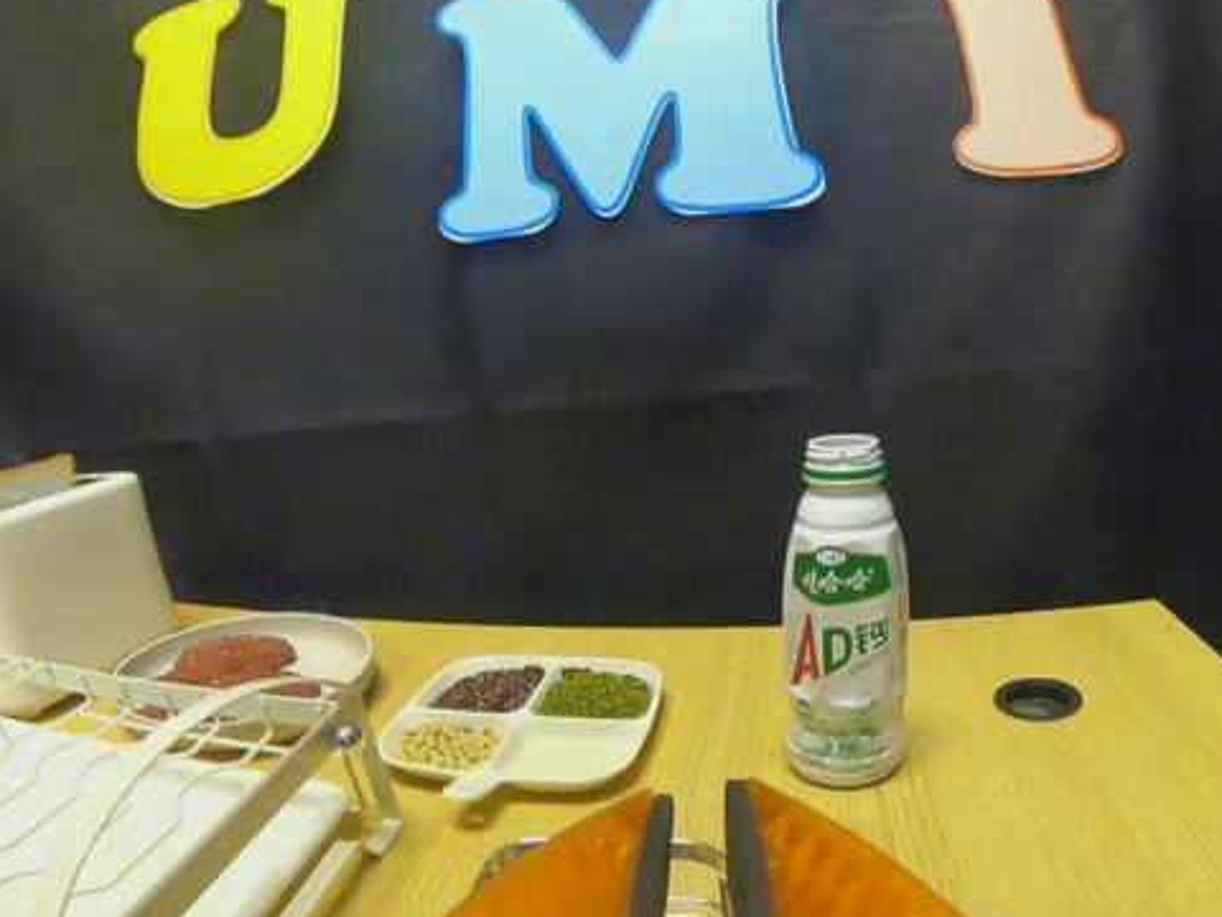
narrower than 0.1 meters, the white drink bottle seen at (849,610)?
yes
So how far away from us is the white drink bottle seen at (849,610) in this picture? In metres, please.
0.364 meters
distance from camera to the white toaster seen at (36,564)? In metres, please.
0.443 meters
